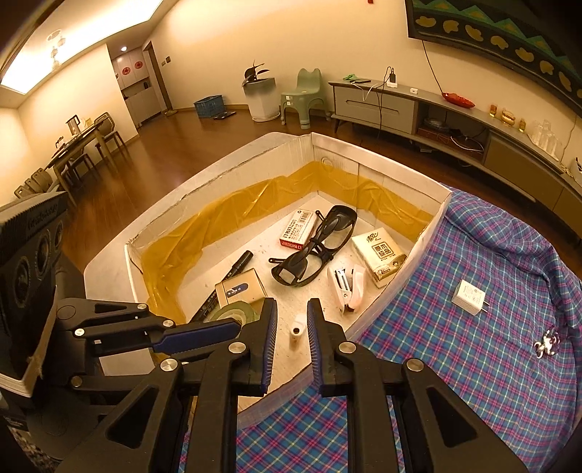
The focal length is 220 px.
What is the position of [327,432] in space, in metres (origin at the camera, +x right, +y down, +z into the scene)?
(0.038, 0.188, 0.168)

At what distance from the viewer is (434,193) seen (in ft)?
0.69

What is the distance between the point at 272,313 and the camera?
0.10 m

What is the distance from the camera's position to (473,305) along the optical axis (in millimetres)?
203

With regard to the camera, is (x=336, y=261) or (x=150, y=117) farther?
(x=150, y=117)

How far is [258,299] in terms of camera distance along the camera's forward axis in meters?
0.22

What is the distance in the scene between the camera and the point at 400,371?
0.213 feet

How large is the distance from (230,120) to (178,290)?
2.68 m

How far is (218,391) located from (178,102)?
514.9 centimetres

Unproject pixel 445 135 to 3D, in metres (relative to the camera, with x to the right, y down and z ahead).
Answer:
(0.995, -0.723, 1.045)

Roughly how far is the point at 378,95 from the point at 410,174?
4.398 ft

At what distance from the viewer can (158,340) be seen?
10.0 cm

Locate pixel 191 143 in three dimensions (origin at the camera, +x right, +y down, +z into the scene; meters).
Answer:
(-1.070, -1.143, 2.089)

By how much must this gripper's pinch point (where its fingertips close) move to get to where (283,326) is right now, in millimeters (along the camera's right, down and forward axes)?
(-9, 54, 119)

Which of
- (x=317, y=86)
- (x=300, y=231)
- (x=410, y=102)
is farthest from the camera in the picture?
(x=317, y=86)

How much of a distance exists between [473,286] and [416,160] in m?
1.37

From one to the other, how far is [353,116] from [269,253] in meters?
1.51

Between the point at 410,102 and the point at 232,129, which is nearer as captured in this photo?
the point at 410,102

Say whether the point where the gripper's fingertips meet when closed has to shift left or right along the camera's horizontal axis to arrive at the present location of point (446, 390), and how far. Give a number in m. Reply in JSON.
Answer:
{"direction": "right", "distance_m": 0.049}

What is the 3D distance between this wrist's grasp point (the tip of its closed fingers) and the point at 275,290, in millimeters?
150

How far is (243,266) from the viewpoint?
0.30 meters

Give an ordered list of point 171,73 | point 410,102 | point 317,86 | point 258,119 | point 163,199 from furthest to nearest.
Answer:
point 171,73 → point 258,119 → point 317,86 → point 410,102 → point 163,199

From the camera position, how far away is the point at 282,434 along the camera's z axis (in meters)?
0.17

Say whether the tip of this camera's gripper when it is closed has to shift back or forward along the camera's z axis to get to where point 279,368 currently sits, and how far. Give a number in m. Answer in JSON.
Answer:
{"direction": "forward", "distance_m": 0.088}

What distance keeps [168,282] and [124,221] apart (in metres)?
1.60

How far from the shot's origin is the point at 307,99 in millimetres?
1606

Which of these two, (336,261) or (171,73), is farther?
(171,73)
